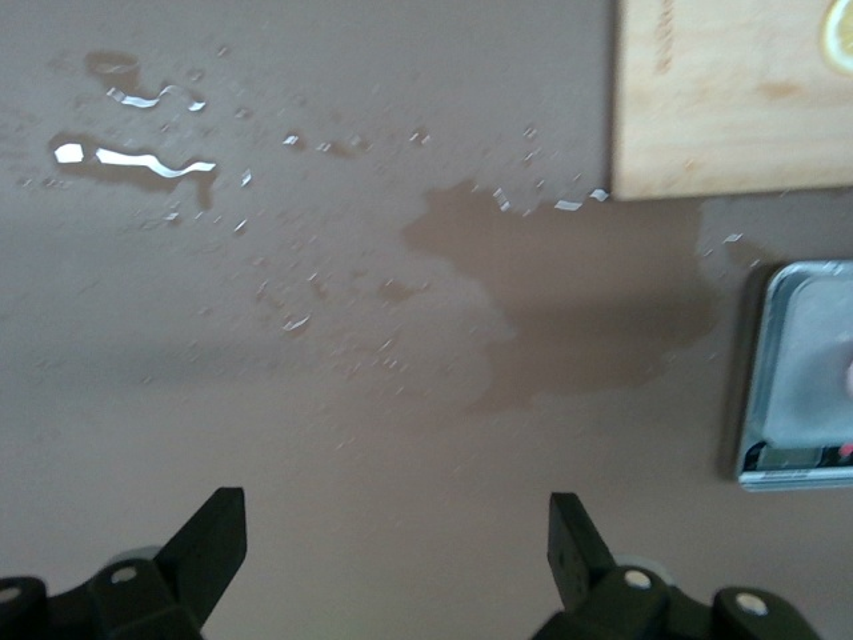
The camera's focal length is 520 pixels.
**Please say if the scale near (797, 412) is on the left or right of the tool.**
right

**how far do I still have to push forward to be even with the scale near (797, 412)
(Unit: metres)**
about 0.249 m

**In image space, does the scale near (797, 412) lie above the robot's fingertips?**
yes

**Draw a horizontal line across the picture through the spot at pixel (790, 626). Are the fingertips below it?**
no

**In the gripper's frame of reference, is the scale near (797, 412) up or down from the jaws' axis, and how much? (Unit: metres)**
down 0.030 m

